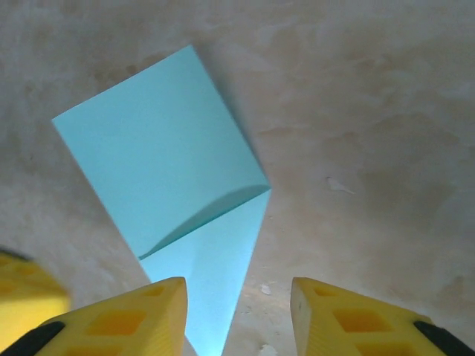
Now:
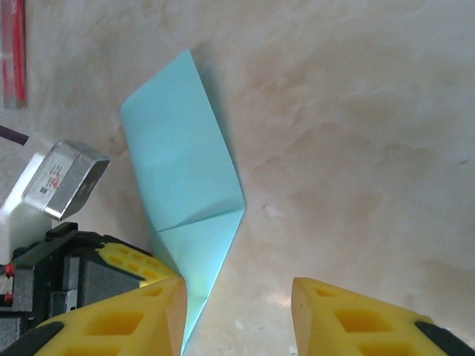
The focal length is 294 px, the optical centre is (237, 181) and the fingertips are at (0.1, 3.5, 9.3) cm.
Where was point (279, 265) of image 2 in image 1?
[329, 237]
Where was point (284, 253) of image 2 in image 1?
[339, 226]
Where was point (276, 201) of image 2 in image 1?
[342, 175]
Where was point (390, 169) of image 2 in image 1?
[472, 167]
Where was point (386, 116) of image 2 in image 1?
out of view
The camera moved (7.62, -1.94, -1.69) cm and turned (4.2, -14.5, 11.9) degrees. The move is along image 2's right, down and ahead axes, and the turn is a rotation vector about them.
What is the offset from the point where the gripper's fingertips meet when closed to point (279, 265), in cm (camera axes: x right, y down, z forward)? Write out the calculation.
Match in image 1: (329, 237)
Lens distortion: small
With the camera's turn undone = (329, 237) rotated by (-4.2, 14.5, -11.9) degrees = (436, 237)
Parallax in x = 436 - 279 = 157 px
Pixels from centre = 436 - 237 = 199 px
Depth = (focal length * move right - pixels from centre * move ahead) / parallax = (294 * 7.62 - 199 * (-1.69)) / 157 = (2240.28 - (-336.31)) / 157 = 2576.59 / 157 = 16.4 cm
Right of the camera = (x - centre x) * depth / focal length = (279 - 237) * 16.4 / 294 = 2.3 cm
Down from the camera = (y - centre y) * depth / focal length = (265 - 181) * 16.4 / 294 = 4.7 cm
Offset = (right, down, depth) - fingertips = (2.3, 4.7, 16.4) - (0.1, 3.5, 9.3) = (2.2, 1.2, 7.1) cm
Between the fingers? no
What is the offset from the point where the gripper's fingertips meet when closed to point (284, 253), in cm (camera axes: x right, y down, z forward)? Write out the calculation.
Match in image 1: (339, 226)
Lens distortion: small
With the camera's turn undone = (339, 226) rotated by (-4.2, 14.5, -11.9) degrees = (445, 222)
Parallax in x = 445 - 284 = 161 px
Pixels from centre = 445 - 237 = 208 px
Depth = (focal length * move right - pixels from centre * move ahead) / parallax = (294 * 7.62 - 208 * (-1.69)) / 161 = (2240.28 - (-351.52)) / 161 = 2591.8 / 161 = 16.1 cm
Right of the camera = (x - centre x) * depth / focal length = (284 - 237) * 16.1 / 294 = 2.6 cm
Down from the camera = (y - centre y) * depth / focal length = (253 - 181) * 16.1 / 294 = 3.9 cm
Offset = (right, down, depth) - fingertips = (2.6, 3.9, 16.1) - (0.1, 3.5, 9.3) = (2.5, 0.4, 6.8) cm
Between the fingers? no
